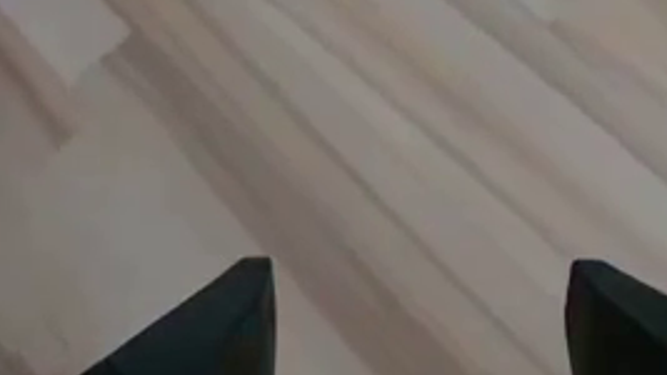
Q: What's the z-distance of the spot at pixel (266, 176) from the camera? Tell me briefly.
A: Somewhere near 0.372 metres.
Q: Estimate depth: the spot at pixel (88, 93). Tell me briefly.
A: 0.400 metres from the camera.
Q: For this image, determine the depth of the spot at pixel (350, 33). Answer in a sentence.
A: The spot at pixel (350, 33) sits about 0.392 metres away.
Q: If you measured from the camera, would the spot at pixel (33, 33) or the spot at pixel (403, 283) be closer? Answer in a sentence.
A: It's the spot at pixel (403, 283).
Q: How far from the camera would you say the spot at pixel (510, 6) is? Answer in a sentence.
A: I'd estimate 0.385 metres.
